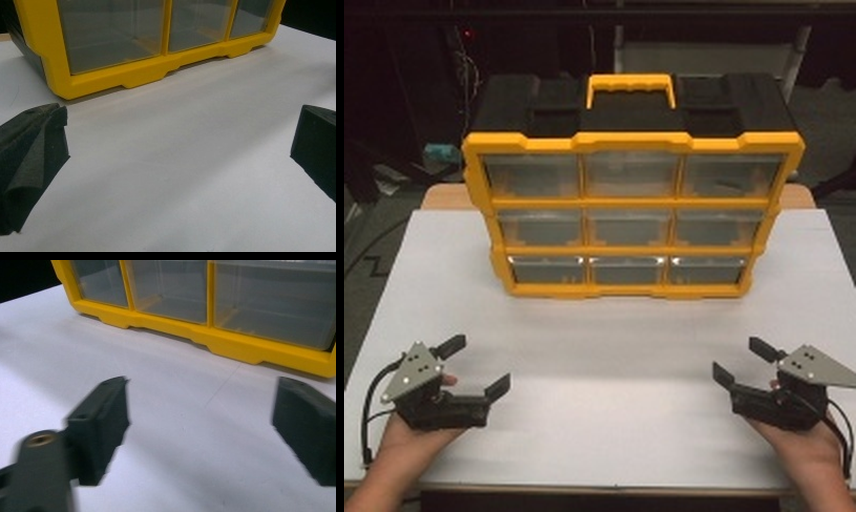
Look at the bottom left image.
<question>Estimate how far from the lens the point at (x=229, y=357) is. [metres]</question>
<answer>About 0.244 metres</answer>
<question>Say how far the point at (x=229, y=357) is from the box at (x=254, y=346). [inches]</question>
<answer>About 1.4 inches</answer>
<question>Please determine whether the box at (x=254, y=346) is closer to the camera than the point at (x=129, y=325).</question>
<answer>Yep</answer>
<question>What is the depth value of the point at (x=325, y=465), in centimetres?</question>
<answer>About 6.9 centimetres</answer>
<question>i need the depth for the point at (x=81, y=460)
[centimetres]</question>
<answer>About 7.3 centimetres</answer>
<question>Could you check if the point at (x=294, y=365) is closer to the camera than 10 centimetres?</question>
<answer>Nope</answer>
